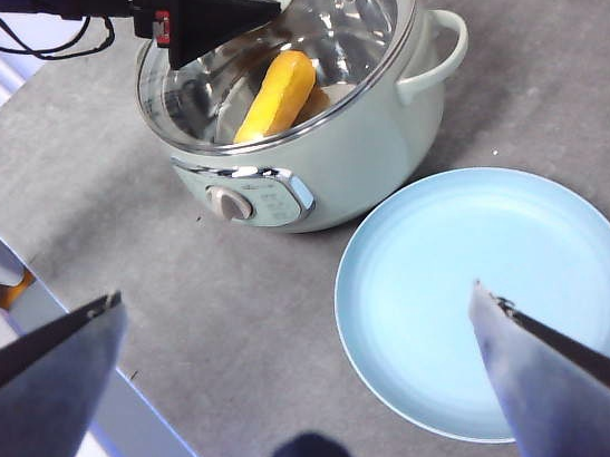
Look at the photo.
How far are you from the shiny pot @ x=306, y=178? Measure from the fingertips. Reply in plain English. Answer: Estimated at 0.235 m.
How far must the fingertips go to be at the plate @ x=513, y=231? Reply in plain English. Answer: I estimate 0.295 m.
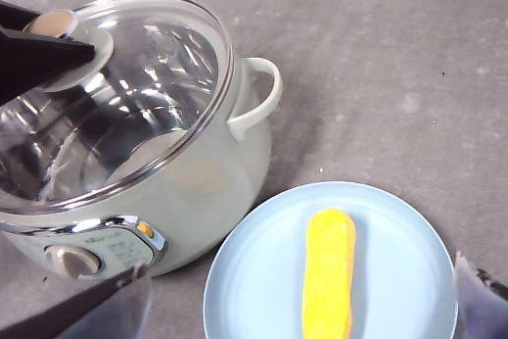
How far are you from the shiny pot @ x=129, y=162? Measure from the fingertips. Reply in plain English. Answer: Estimated at 0.382 m.
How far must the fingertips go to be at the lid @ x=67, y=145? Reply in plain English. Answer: I estimate 0.385 m.
